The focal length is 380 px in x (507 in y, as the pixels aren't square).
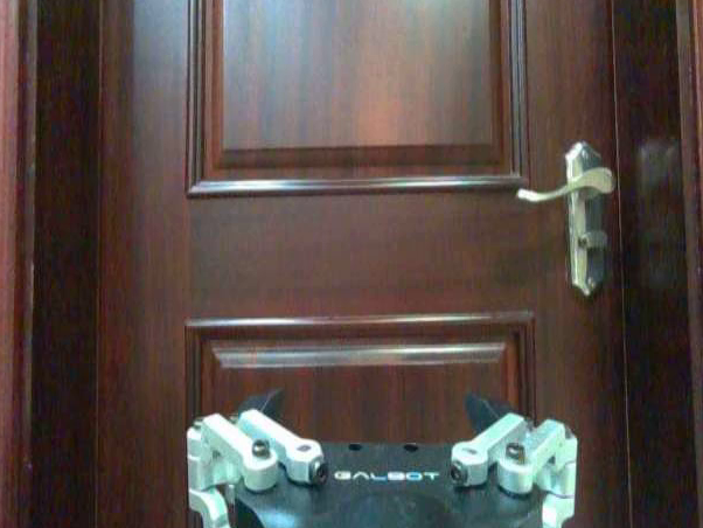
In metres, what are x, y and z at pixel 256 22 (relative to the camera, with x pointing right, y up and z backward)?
(-0.127, 0.241, -0.510)

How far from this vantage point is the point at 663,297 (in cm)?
41.9

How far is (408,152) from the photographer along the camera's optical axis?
1.637 ft

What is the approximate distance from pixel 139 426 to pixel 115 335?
93mm

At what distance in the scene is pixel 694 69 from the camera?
0.392 meters

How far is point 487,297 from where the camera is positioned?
1.603 feet

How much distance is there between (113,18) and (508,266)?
0.575m

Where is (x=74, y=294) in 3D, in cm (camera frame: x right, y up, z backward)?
(-32.7, -2.7, -44.7)

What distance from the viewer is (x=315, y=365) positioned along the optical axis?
48.5 centimetres

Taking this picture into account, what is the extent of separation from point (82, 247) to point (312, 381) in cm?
30.5

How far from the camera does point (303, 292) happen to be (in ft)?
1.607

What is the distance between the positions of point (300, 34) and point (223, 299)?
0.922ft

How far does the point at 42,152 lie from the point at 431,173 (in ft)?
1.458

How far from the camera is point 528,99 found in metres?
0.501

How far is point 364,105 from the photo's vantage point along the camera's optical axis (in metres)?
0.503

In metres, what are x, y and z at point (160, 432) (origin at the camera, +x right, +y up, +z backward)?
(-0.243, -0.161, -0.480)

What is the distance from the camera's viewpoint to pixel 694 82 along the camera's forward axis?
390 mm

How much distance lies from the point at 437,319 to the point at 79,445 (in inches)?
17.71
